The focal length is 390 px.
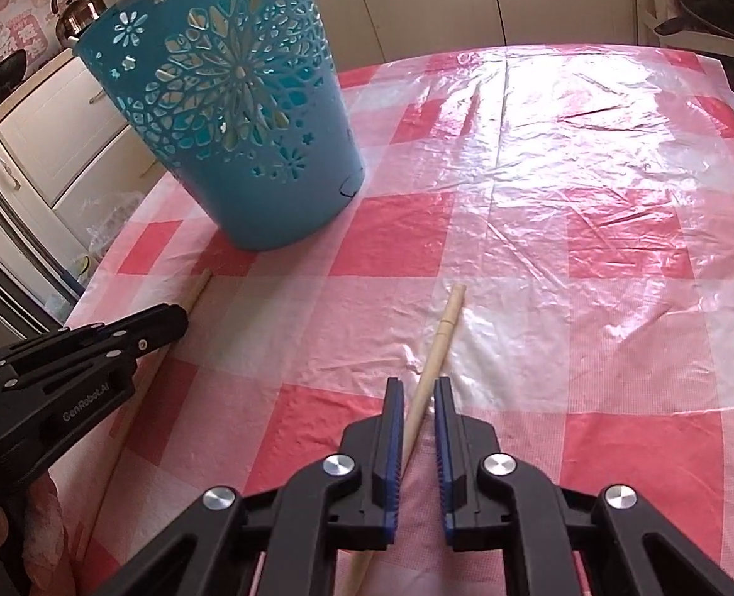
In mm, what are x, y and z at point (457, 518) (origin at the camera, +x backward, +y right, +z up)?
(-65, 16, -43)

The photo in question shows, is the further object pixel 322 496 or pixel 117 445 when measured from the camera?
pixel 117 445

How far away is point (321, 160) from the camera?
19.1 centimetres

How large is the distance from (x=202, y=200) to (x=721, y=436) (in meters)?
0.253

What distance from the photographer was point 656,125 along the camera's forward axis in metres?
0.170

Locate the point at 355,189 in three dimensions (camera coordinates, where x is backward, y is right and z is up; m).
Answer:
(-0.220, -0.008, 0.063)

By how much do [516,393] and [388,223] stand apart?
111mm

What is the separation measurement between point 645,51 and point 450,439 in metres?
0.363

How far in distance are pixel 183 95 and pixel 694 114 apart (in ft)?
0.967

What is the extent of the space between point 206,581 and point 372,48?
4.123ft

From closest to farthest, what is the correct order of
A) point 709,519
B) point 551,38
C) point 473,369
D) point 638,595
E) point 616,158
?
1. point 638,595
2. point 709,519
3. point 473,369
4. point 616,158
5. point 551,38

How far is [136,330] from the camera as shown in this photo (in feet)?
0.551

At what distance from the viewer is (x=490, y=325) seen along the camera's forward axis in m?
0.140

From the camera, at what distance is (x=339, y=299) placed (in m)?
0.177

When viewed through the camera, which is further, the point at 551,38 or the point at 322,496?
the point at 551,38

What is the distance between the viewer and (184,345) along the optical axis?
19.7 centimetres

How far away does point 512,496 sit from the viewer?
0.065 metres

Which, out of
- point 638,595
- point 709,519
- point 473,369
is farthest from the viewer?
point 473,369

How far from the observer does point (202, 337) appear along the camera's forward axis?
195mm

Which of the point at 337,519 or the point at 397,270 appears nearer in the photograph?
the point at 337,519

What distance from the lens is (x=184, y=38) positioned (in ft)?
0.380

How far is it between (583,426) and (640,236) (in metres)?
0.090

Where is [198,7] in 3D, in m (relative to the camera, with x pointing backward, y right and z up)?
(-0.108, -0.070, 0.111)
